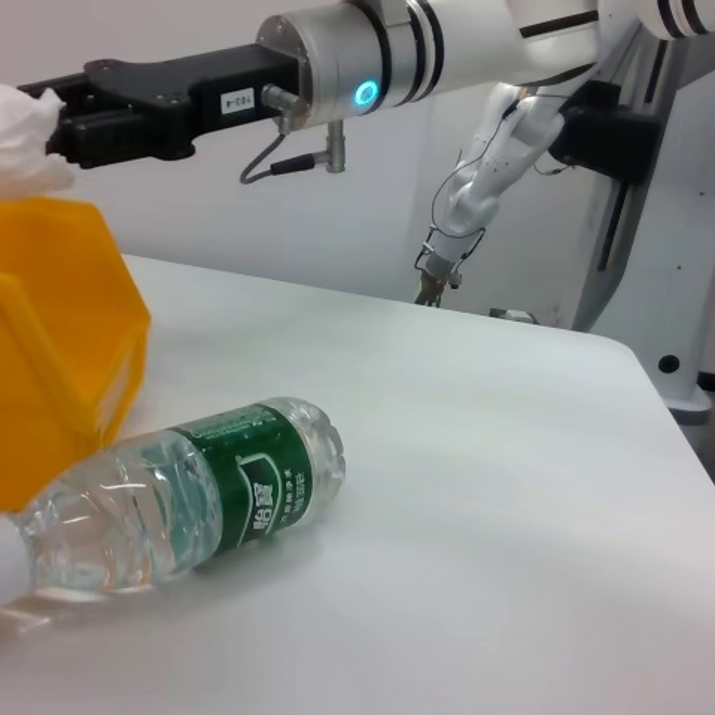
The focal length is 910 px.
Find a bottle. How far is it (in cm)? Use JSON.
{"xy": [175, 498], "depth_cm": 35.6}
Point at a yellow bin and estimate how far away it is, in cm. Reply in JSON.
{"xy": [17, 313], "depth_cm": 36.1}
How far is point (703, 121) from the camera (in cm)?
178.3
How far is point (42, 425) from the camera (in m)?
0.388
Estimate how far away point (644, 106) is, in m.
1.873
